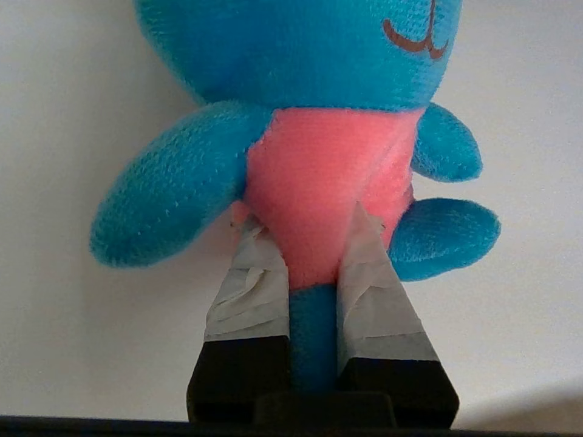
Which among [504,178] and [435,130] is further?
[504,178]

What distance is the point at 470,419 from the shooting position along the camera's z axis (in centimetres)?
21.0

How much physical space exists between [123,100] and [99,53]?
1.06 inches

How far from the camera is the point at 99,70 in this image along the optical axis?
0.184 m

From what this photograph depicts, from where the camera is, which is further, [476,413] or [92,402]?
[476,413]

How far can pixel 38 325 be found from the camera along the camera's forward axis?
142 mm

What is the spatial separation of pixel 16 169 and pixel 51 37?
0.070 meters

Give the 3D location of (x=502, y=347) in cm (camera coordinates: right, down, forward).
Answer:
(11.8, 7.3, 22.9)

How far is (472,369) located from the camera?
216 mm

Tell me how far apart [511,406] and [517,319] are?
4.9 centimetres

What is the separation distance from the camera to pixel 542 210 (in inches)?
10.61

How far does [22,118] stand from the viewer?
0.164 m

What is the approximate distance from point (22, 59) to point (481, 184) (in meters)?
0.263

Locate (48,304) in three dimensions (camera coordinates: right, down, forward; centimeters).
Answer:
(-9.4, 3.3, 14.6)

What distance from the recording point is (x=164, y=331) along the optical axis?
160 millimetres

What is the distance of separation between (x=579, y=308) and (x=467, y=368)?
0.103 metres

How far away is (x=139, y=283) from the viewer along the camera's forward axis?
0.162 metres

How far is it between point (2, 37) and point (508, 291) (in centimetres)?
30.0

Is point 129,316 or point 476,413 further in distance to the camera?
point 476,413

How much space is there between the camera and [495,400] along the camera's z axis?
21.7cm

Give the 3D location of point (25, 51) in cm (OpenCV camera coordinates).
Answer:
(-12.3, -7.7, 17.4)
